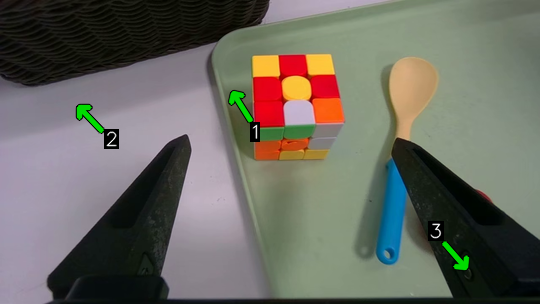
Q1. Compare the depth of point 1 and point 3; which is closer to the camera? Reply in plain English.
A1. Measured from the camera, the closer of point 1 and point 3 is point 3.

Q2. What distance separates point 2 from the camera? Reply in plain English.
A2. The distance between the lens and point 2 is 23.1 centimeters.

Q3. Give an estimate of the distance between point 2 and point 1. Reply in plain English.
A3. The segment joining point 2 and point 1 has a length of 13.2 centimeters.

